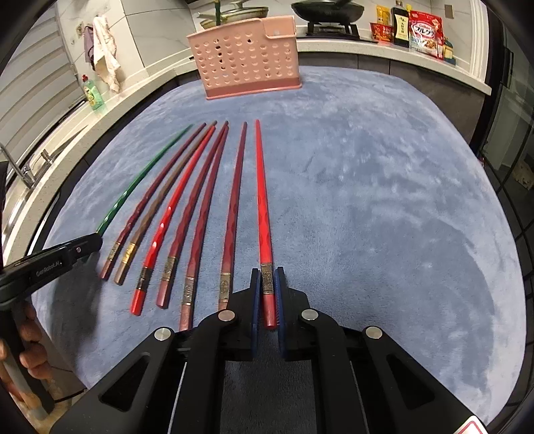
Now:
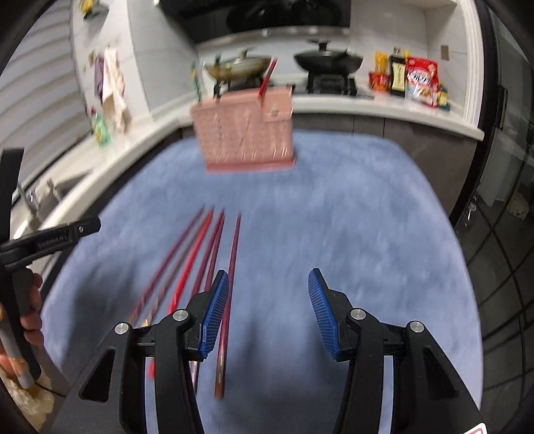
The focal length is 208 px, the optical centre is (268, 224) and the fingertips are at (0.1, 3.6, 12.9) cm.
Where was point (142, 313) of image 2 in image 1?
[128, 237]
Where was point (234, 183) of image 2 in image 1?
[237, 102]
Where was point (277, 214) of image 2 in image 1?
[288, 121]
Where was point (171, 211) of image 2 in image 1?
[169, 135]
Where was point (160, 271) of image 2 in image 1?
[153, 188]
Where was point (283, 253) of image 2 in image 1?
[298, 151]
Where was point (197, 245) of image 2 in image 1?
[198, 154]
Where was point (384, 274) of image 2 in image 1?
[416, 173]
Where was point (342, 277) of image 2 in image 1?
[371, 173]
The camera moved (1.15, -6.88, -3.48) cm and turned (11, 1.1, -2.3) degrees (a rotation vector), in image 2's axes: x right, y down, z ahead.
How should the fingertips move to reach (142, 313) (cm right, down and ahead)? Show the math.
Same point in image 1: (128, 237)
Lens distortion: too large to triangulate
Depth ≈ 19.7 cm
Right of the camera ≈ -15.0 cm
Down from the camera ≈ 10.6 cm
From the fingertips = (right, down, depth) - fingertips = (-15.0, 10.6, 19.7) - (0.1, 3.6, 12.9) = (-15.1, 7.0, 6.8) cm
Between the fingers? no
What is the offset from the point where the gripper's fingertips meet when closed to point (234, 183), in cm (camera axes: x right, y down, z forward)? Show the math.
Same point in image 1: (237, 102)
Lens distortion: too large to triangulate
Depth ≈ 36.5 cm
Right of the camera ≈ -6.2 cm
Down from the camera ≈ -7.4 cm
From the fingertips = (right, down, depth) - fingertips = (-6.2, -7.4, 36.5) - (0.1, 3.6, 12.9) = (-6.3, -11.0, 23.6) cm
Between the fingers? no
